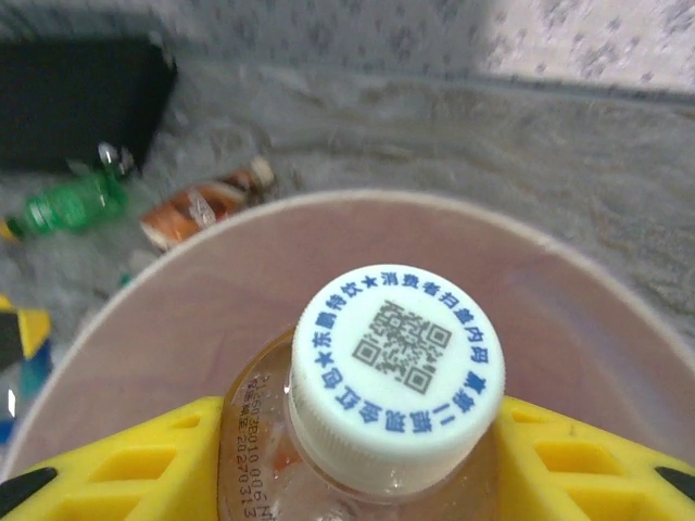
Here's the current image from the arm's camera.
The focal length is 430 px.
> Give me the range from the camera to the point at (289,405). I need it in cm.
7.7 centimeters
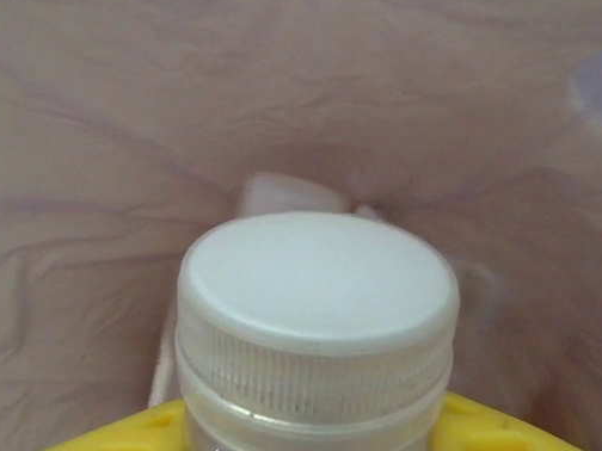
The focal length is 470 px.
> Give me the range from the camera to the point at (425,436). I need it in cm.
6.4 centimeters
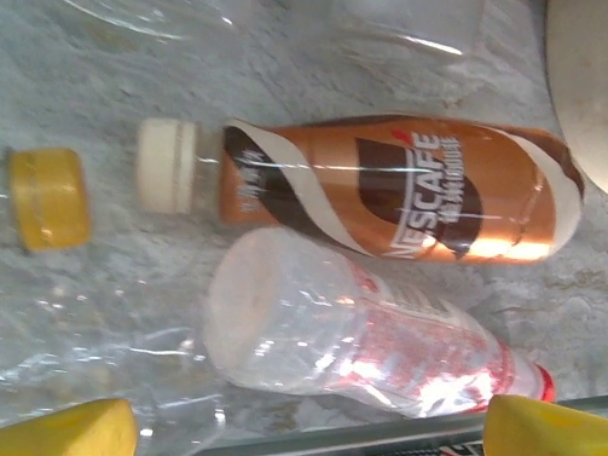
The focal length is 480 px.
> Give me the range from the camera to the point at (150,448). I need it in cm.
20.6 centimeters
